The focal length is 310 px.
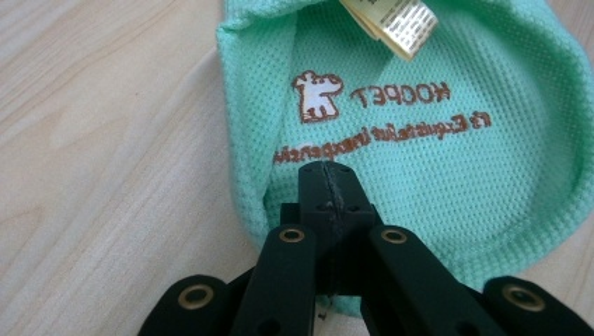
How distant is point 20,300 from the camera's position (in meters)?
0.097

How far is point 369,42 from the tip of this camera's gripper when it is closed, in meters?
0.060

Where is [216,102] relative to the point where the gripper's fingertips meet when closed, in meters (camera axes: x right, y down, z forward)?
(-0.042, -0.034, 0.009)

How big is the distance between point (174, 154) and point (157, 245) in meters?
0.034

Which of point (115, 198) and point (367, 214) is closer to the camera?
point (367, 214)

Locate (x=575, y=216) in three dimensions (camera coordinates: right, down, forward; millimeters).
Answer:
(95, 17, 103)

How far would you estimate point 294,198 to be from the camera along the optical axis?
9.5 centimetres

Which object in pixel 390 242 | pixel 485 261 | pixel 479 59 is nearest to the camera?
pixel 390 242

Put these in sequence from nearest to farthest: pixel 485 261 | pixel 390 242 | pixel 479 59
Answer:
pixel 390 242
pixel 485 261
pixel 479 59

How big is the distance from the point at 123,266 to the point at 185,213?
0.026 meters

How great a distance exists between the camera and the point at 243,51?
3.91 inches

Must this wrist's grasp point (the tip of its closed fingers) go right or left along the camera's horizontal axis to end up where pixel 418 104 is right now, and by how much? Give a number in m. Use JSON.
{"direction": "right", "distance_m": 0.035}

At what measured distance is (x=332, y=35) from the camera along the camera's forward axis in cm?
11.8

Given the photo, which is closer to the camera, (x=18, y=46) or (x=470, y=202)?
(x=470, y=202)

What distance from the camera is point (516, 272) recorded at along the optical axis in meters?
0.094

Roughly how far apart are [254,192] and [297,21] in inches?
2.79

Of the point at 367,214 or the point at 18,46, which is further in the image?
the point at 18,46

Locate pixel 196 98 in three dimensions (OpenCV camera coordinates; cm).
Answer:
(-4.1, -2.8, 12.3)

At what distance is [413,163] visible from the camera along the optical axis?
0.102 meters

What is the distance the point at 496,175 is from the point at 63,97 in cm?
16.4

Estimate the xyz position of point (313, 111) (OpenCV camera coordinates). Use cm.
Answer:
(0.6, -2.0, 10.5)

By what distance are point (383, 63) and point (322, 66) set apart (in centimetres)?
2.3

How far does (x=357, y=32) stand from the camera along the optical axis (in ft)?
0.391

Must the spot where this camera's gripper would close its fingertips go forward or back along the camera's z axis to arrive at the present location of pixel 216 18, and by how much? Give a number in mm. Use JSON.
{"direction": "forward", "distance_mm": 21}

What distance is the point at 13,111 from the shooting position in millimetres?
114

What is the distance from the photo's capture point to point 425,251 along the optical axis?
6.5 centimetres

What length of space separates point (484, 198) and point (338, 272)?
0.059m
